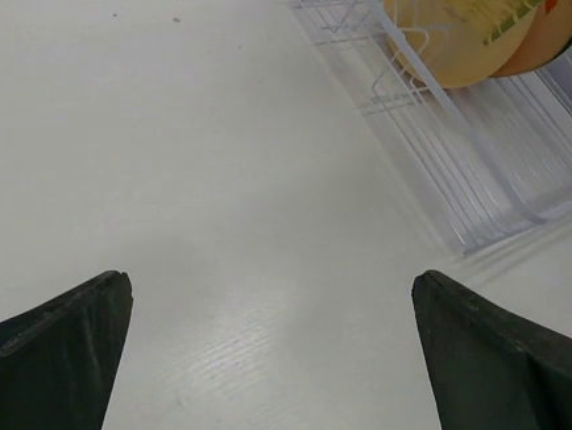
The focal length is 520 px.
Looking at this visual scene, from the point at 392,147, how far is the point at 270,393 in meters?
0.30

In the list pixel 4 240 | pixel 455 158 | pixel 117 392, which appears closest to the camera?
pixel 117 392

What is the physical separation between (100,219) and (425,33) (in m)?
0.42

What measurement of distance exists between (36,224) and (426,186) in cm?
38.0

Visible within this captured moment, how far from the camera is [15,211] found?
0.39m

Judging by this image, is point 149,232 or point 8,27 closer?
point 149,232

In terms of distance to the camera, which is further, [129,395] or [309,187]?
[309,187]

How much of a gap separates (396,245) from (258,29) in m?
0.29

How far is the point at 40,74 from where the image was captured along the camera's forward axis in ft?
1.50

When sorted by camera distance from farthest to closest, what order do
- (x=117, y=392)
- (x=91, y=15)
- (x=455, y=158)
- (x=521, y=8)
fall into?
(x=455, y=158) → (x=91, y=15) → (x=521, y=8) → (x=117, y=392)

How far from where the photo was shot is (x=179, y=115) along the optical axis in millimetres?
489

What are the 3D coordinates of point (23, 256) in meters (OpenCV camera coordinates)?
(-0.192, 0.030, 0.375)

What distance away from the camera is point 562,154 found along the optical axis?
26.57 inches

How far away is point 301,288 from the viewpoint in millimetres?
440

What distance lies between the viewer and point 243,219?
456 millimetres

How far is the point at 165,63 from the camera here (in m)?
0.52

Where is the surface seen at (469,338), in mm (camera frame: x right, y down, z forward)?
(37, 25, 102)

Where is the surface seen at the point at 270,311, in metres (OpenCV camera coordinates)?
(-0.012, 0.079, 0.421)

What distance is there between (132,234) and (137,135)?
0.328ft

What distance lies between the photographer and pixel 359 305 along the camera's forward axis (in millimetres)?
452

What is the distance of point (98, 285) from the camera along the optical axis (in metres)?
0.13

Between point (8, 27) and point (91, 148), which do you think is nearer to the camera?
point (91, 148)

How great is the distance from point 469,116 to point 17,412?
0.64 m
